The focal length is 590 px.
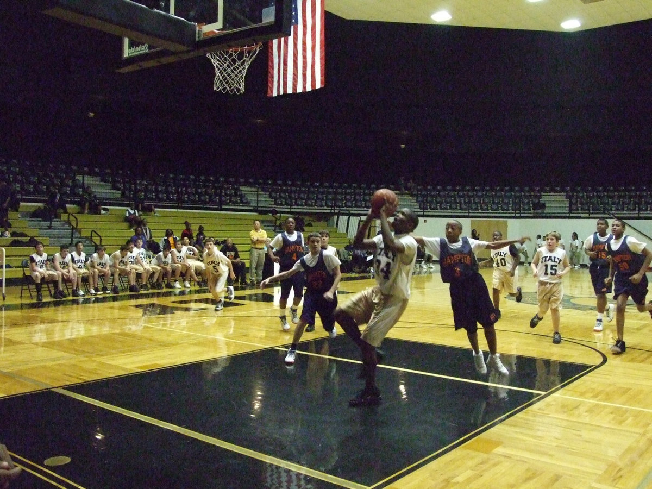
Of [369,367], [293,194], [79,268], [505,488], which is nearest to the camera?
[505,488]

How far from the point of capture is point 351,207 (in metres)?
24.5

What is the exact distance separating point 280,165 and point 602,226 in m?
18.7

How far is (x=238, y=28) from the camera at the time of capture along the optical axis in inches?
229

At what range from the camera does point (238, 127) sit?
935 inches

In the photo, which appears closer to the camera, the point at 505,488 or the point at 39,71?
the point at 505,488

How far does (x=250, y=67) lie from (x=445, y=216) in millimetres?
10612

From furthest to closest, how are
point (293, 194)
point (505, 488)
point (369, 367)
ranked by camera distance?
point (293, 194) → point (369, 367) → point (505, 488)

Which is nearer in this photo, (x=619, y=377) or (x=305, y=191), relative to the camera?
(x=619, y=377)

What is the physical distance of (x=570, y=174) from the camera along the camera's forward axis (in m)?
27.6

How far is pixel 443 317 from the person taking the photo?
10383 mm

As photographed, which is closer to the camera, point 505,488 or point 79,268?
point 505,488

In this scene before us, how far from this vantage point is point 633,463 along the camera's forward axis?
12.2ft

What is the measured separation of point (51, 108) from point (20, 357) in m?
15.2

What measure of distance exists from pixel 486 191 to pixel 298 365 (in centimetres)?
2260

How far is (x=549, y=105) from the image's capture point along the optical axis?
25562mm

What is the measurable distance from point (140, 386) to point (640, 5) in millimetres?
19019

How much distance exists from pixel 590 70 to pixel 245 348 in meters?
21.7

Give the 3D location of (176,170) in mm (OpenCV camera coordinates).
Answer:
(-5820, -2884, 22828)

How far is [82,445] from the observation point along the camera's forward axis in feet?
12.8

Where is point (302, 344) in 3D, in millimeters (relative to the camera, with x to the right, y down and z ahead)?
(-310, 1309, 7711)

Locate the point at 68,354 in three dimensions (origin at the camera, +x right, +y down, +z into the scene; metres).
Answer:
(-3.00, 1.28, 6.86)

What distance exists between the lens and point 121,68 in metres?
6.44
